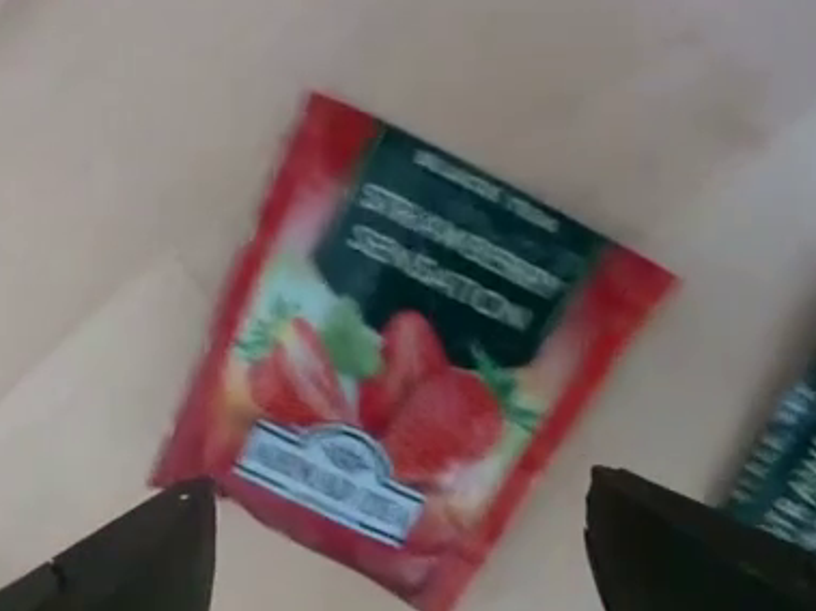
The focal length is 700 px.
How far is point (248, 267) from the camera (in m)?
0.115
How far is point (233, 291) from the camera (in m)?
0.117
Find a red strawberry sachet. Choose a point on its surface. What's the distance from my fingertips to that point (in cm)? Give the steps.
Where the fingertips would meet: at (395, 489), depth ≈ 11.0 cm
Red strawberry sachet: at (433, 310), depth ≈ 11.2 cm
Forward = object depth - fingertip depth = 11.2 - 11.0 = 0.2 cm
Right of the fingertips ≈ 0.6 cm
Down from the fingertips ≈ -2.8 cm
Distance = √(forward² + right² + down²) = √(0.2² + 0.6² + (-2.8)²) = 2.9 cm
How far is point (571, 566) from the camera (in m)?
0.128
